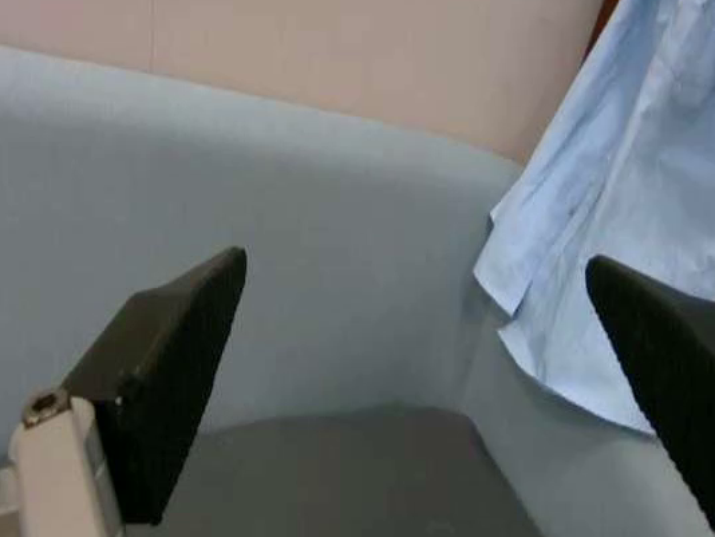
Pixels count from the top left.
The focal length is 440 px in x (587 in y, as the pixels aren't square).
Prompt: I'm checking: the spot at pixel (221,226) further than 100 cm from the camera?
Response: No.

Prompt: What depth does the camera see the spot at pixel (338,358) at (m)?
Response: ~0.735 m.

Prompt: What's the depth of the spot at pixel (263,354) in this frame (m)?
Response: ~0.690 m.

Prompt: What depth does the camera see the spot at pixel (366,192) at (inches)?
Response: ~25.6 in.

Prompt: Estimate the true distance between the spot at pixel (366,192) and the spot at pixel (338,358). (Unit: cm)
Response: ~22.1 cm.

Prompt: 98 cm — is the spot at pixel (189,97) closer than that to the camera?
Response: Yes.

